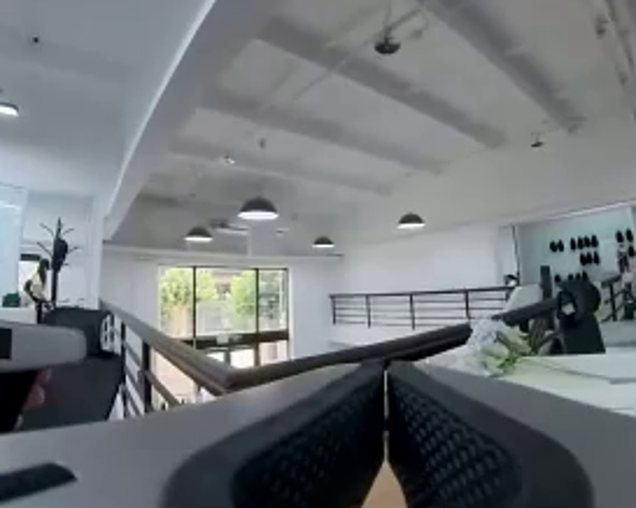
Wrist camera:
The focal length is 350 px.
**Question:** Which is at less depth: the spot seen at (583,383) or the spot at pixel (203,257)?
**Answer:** the spot seen at (583,383)

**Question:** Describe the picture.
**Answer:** A gripper with dark textured fingers faces a bright white upper-level space with railings, dome-shaped hanging lamps, a large window, pale flowers and dark items hung on a wall at the right.

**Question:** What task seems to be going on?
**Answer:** No clear task is visible, as the gripper's fingers are together and the camera is looking out over an upper-level room.

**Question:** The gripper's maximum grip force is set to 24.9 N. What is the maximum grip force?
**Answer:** The maximum grip force is 24.9 N.

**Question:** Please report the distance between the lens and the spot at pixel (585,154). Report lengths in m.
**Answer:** around 4.69 m

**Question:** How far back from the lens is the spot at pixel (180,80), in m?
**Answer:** around 1.57 m

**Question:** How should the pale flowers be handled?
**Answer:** Grip them gently by the stems or wrapping so the petals aren't crushed.

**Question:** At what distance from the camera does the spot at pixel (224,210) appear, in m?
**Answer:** around 8.20 m

